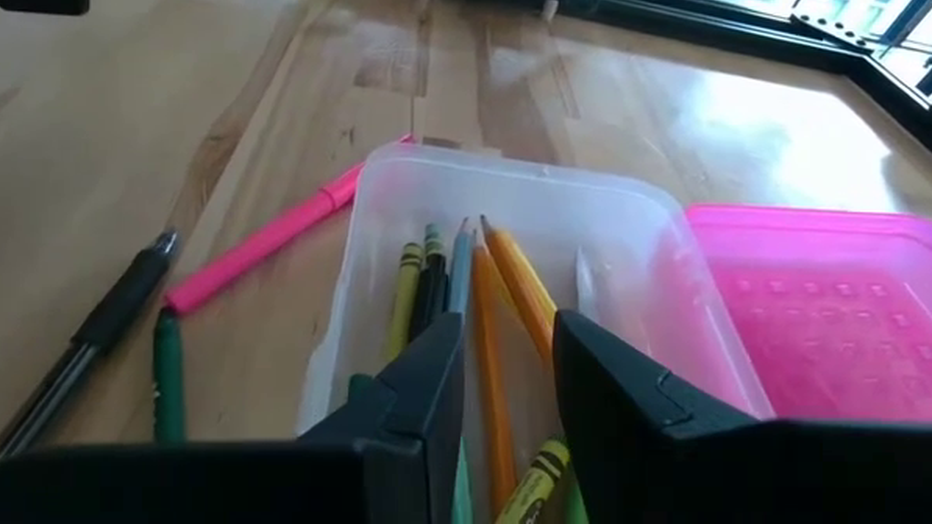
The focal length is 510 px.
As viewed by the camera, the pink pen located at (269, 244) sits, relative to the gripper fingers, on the left.
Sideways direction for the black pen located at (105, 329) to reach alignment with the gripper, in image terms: right.
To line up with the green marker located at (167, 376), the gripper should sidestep left.
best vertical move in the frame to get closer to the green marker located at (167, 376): down
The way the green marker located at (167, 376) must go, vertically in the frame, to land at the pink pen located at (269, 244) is up.
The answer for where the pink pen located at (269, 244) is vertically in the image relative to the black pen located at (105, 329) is up.
